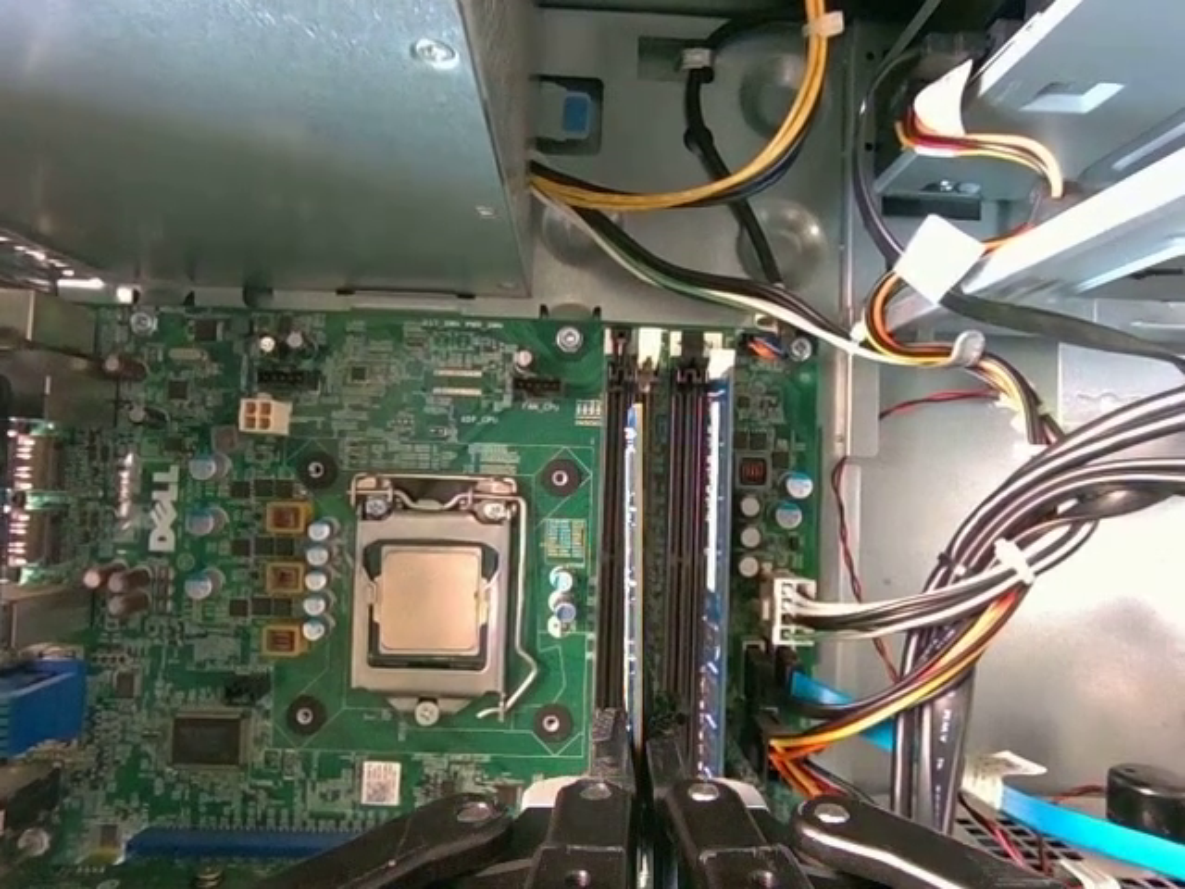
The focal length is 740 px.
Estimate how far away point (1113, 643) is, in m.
0.253
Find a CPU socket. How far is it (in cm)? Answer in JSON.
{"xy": [437, 578], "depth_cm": 22.0}
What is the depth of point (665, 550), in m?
0.222
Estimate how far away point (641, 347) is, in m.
0.216
